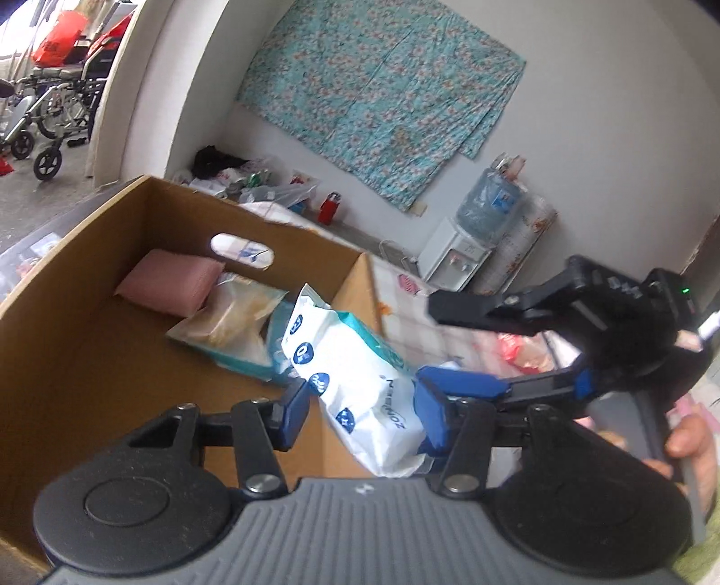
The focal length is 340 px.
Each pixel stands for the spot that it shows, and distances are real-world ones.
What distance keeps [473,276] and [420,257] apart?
13.79 inches

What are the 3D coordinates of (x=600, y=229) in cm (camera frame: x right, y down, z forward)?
(160.4, -52.2, 184.1)

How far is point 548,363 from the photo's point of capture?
2.028 ft

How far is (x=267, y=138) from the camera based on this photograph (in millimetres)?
1685

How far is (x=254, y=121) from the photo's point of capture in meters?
1.62

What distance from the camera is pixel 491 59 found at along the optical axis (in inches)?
55.10

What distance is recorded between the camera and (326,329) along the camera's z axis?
15.9 centimetres

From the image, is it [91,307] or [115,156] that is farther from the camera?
[115,156]

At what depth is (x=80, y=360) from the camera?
8.75 inches

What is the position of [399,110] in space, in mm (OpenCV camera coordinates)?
(192, -1065, 1607)

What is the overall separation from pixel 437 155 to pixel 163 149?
4.665 ft

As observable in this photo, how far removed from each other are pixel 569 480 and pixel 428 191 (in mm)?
1968

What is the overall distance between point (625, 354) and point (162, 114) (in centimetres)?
163.5

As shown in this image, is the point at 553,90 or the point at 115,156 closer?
the point at 115,156

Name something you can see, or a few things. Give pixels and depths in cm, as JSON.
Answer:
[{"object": "pink pack", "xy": [169, 288], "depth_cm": 30.5}, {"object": "open cardboard box", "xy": [90, 360], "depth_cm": 23.0}]

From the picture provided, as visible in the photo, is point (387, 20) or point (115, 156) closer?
point (115, 156)

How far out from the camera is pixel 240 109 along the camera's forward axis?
5.164ft

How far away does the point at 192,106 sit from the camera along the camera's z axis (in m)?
1.17
